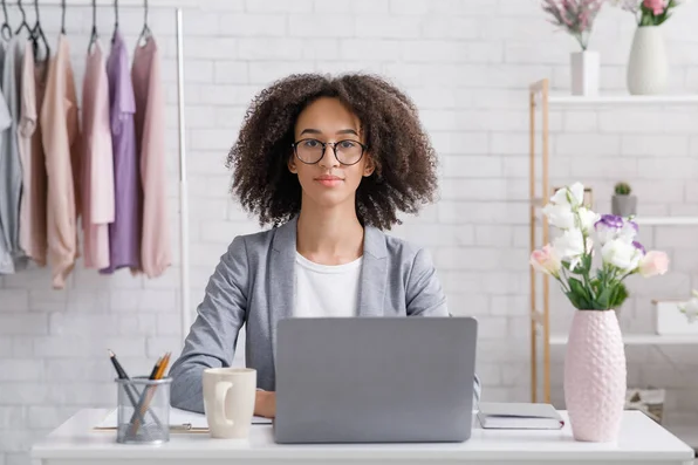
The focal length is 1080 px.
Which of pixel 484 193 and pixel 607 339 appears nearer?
pixel 607 339

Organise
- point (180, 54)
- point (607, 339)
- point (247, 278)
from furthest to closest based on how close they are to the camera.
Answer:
point (180, 54) > point (247, 278) > point (607, 339)

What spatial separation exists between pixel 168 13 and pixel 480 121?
119 centimetres

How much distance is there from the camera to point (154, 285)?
3916 mm

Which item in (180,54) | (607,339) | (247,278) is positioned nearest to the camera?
(607,339)

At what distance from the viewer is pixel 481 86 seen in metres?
3.91

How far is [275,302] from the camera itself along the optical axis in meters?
2.29

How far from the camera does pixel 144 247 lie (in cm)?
360

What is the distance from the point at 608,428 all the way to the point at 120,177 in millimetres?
2269

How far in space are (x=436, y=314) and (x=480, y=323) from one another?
5.41 ft

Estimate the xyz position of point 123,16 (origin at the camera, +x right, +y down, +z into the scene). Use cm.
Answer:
(-80, -77, 384)

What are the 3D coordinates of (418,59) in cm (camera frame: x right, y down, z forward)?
(25, -63, 391)

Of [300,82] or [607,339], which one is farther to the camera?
[300,82]

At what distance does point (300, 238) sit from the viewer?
7.75 ft

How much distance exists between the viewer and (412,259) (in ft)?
7.71

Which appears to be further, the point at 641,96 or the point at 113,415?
the point at 641,96

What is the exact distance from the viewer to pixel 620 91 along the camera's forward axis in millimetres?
3914

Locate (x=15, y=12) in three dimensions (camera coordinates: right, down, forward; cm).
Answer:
(-116, -77, 377)

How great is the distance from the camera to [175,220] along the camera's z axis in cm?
391

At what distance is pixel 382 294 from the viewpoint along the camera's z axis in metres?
2.30

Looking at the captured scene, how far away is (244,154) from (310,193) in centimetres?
25

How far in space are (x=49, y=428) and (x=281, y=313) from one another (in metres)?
1.94

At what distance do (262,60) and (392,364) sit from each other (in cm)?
242
